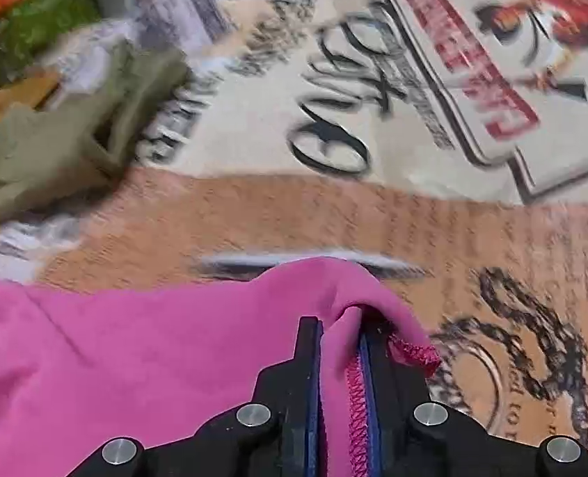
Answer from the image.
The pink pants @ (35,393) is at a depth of 14.5 centimeters.
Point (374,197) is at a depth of 24.0 centimeters.
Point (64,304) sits 19.7 centimeters from the camera.
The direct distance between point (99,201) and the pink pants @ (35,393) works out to 17.5 centimeters.
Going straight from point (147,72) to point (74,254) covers 17.3 centimeters.
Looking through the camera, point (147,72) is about 33.9 centimeters away.
